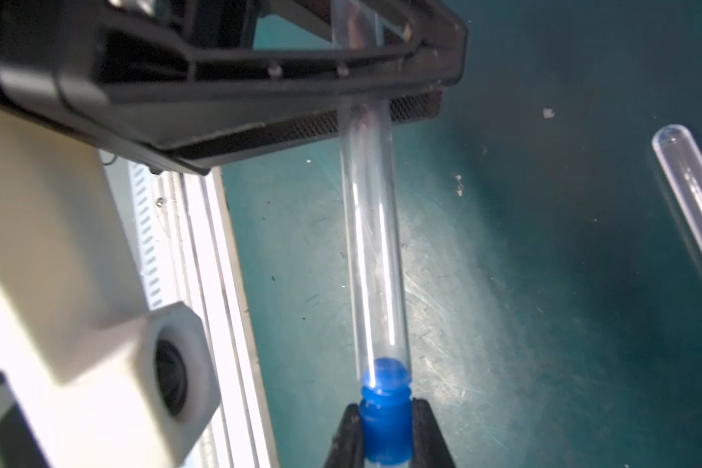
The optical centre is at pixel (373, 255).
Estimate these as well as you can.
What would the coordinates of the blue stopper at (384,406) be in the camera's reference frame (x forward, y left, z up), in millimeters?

(86, -1, -41)

